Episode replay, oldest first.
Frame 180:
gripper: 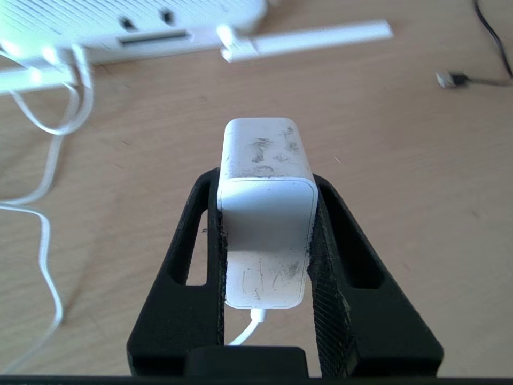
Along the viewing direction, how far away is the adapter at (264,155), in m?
0.112

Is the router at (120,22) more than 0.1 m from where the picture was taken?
Yep

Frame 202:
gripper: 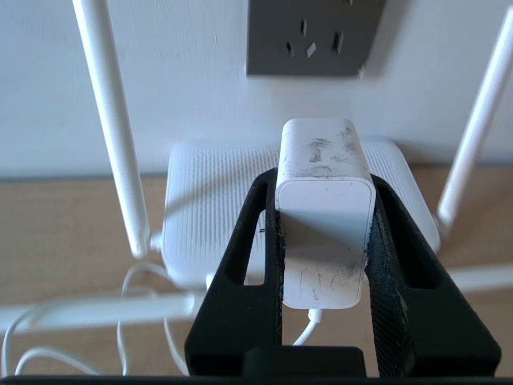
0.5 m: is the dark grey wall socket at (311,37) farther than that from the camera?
Nope

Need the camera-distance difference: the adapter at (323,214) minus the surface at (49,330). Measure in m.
-0.142

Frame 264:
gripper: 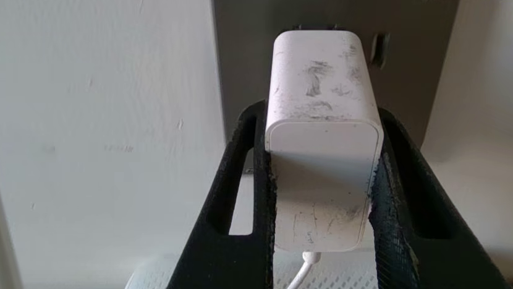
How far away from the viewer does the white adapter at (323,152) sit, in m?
0.103

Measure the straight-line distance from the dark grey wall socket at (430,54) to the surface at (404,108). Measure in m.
0.026

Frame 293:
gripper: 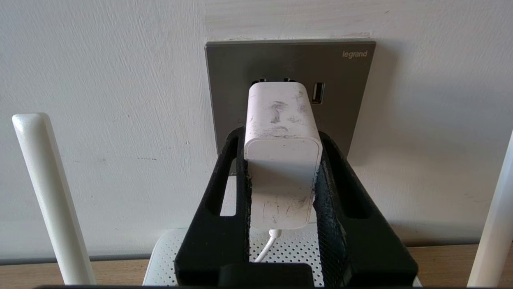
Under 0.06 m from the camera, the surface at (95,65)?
Nope

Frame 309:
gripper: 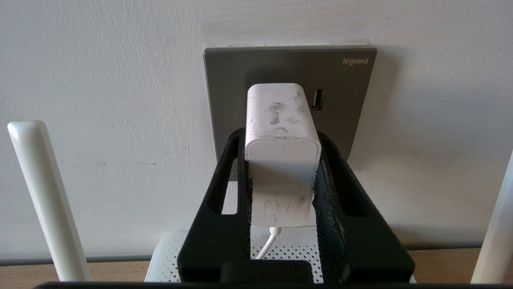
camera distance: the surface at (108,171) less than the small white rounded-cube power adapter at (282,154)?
Nope

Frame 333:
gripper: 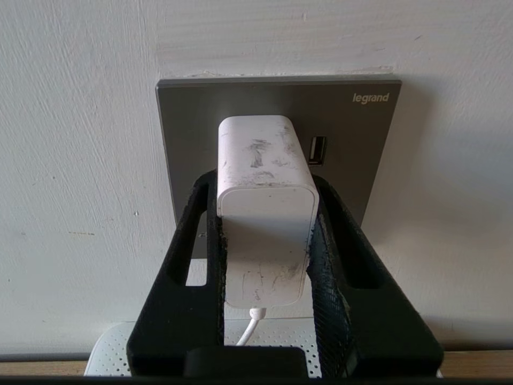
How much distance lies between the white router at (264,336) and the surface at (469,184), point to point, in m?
0.140

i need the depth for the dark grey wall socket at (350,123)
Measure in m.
0.141

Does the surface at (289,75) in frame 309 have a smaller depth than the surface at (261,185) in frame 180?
Nope

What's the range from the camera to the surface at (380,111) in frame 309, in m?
0.172

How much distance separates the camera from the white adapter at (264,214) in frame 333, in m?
0.104

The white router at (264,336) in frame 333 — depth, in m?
0.209

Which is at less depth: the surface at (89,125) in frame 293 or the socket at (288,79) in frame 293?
socket at (288,79) in frame 293

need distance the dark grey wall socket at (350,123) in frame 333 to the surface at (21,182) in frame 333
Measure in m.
0.153

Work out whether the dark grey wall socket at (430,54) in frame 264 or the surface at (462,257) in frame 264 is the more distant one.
dark grey wall socket at (430,54) in frame 264

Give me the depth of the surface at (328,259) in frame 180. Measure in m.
0.091

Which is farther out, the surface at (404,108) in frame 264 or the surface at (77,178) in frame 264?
surface at (77,178) in frame 264

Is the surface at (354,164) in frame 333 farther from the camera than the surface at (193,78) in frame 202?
Nope

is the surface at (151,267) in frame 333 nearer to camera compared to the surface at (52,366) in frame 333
Yep

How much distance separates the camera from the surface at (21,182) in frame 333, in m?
0.158

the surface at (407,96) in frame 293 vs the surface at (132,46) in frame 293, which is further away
surface at (407,96) in frame 293

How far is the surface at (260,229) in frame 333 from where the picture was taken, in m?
0.107

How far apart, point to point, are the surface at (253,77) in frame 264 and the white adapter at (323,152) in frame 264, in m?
0.067

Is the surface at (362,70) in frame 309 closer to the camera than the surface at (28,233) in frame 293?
Yep

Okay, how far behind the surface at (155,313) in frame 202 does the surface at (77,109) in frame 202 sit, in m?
0.046

